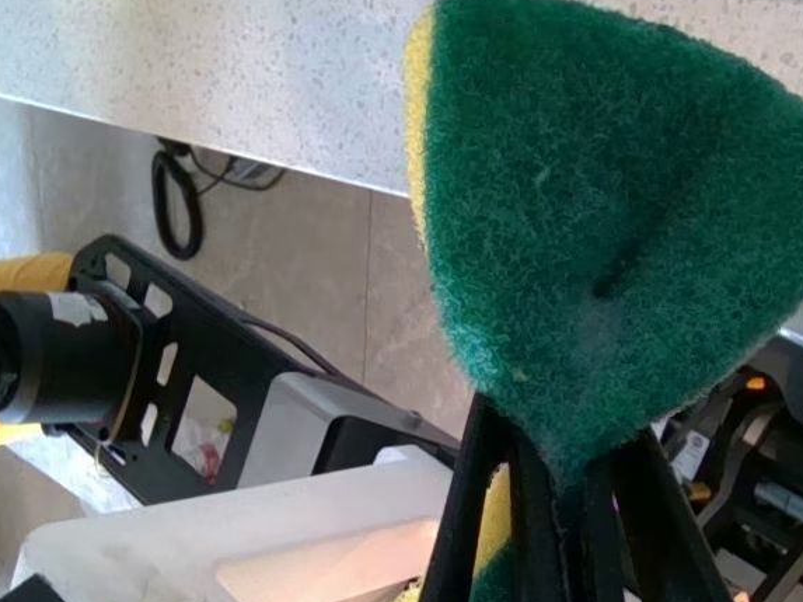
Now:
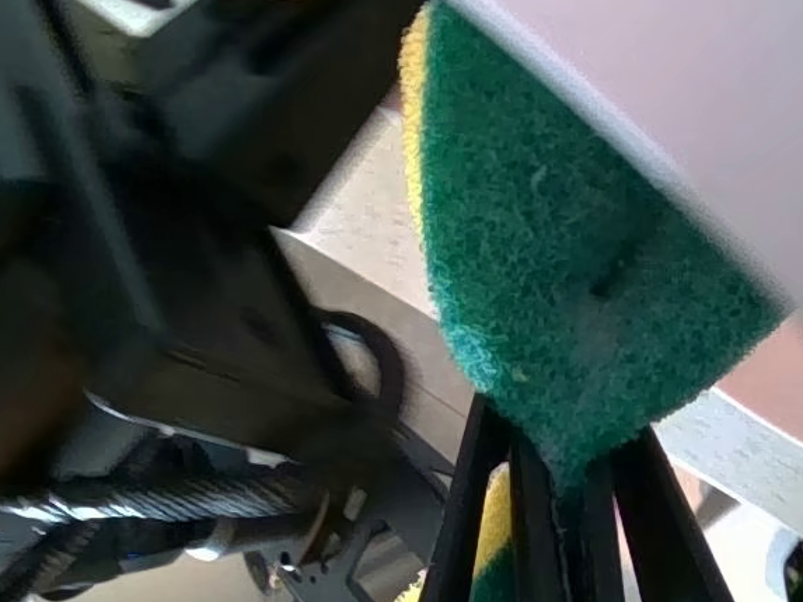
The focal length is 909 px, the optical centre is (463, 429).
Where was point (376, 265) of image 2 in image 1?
[155, 111]
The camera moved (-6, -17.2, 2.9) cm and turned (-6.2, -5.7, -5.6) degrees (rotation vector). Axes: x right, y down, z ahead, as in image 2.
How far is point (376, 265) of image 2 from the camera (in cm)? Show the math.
In image 1: (155, 111)
Lens distortion: small
Without the rotation = (155, 111) rotated by (6.2, 5.7, 5.6) degrees = (279, -19)
Shift in y = -19 - 265 = -284 px
Pixels from centre = -19 - 429 = -448 px
Depth = (focal length · move down - pixels from centre · move ahead) / shift = (909 · (-17.2) - (-448) · 2.9) / (-284) = (-15634.8 - (-1299.2)) / (-284) = -14335.6 / (-284) = 50.5 cm
